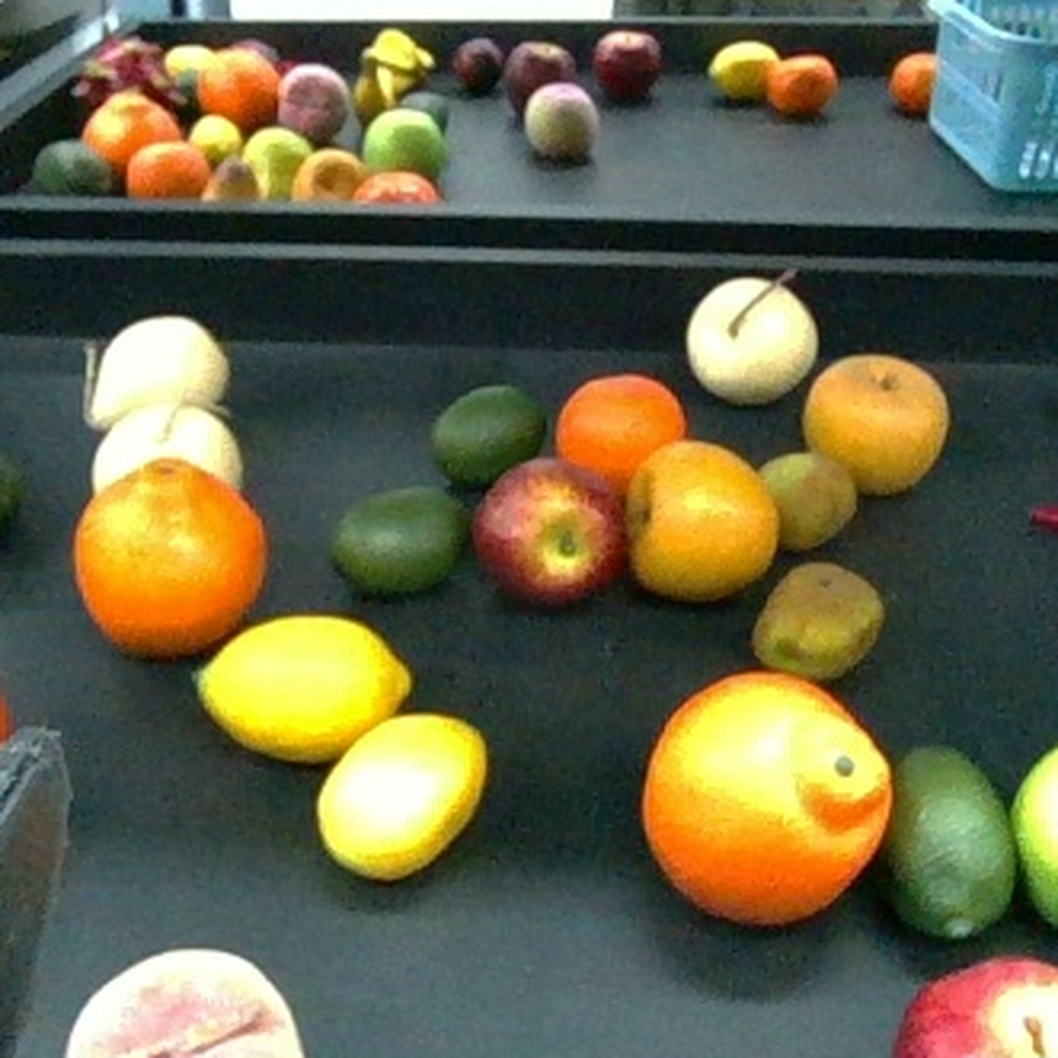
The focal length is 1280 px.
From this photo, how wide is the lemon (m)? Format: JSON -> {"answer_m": 0.082}
